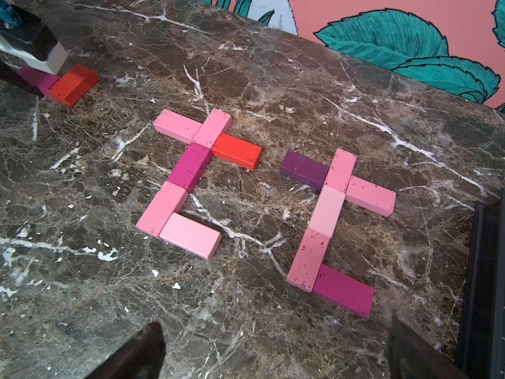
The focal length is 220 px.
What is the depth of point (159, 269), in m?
0.244
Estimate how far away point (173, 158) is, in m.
0.300
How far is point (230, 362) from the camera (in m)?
0.215
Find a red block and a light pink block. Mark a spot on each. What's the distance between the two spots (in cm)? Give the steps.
Red block: at (78, 80), depth: about 32.2 cm
Light pink block: at (185, 233), depth: about 24.8 cm
Difference across the image: about 26.9 cm
Depth difference = 32.2 - 24.8 = 7.4 cm
Distance = sqrt(difference across the image^2 + depth difference^2) = sqrt(26.9^2 + 7.4^2) = 27.9 cm
